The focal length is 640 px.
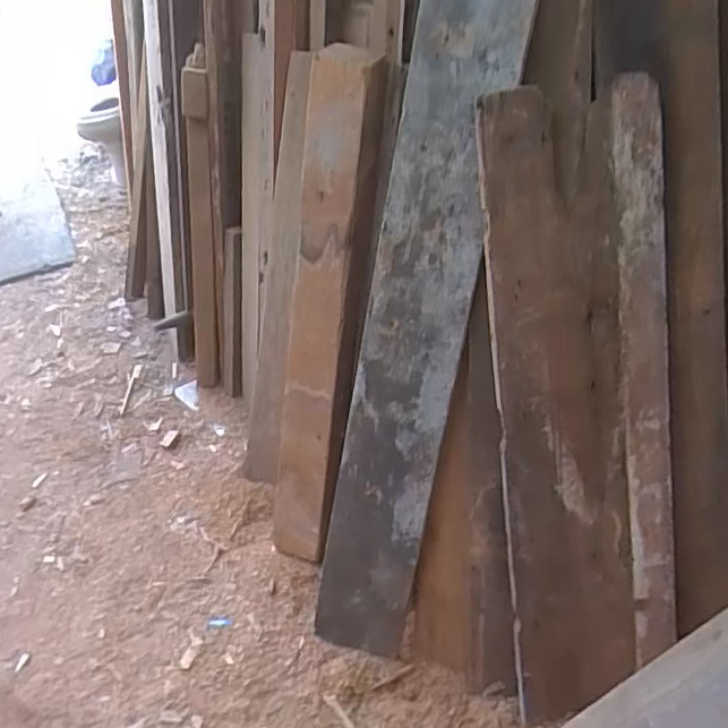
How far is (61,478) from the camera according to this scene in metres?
1.74

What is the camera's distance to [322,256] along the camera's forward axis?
1.27m

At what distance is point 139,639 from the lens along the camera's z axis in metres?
1.36

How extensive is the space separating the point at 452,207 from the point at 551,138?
0.623 ft

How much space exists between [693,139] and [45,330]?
1.99m

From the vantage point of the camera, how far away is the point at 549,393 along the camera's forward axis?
1.06 meters

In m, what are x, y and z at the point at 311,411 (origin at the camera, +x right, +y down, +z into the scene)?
(-0.110, 0.100, 1.358)

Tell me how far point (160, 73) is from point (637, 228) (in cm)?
110.2

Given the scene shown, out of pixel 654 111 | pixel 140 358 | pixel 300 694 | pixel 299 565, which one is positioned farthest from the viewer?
pixel 140 358

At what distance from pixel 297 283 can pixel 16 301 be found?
1.52 m

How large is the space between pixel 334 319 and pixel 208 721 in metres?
0.80

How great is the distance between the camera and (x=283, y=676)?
4.161ft

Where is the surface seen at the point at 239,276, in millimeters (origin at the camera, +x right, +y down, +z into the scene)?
(-337, -236, 1739)

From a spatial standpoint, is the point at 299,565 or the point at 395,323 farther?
the point at 299,565

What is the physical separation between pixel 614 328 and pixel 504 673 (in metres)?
0.66

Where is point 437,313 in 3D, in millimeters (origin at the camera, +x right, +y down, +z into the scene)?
(128, -89, 1117)

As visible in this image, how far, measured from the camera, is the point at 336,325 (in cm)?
128.6

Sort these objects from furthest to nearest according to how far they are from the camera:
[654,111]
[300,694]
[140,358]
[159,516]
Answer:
[140,358]
[159,516]
[300,694]
[654,111]

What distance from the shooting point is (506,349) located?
1.05 meters

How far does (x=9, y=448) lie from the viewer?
6.009 ft

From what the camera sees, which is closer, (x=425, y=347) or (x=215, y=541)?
(x=425, y=347)

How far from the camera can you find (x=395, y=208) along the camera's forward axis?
3.674 feet

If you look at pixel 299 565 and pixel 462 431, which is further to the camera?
pixel 299 565
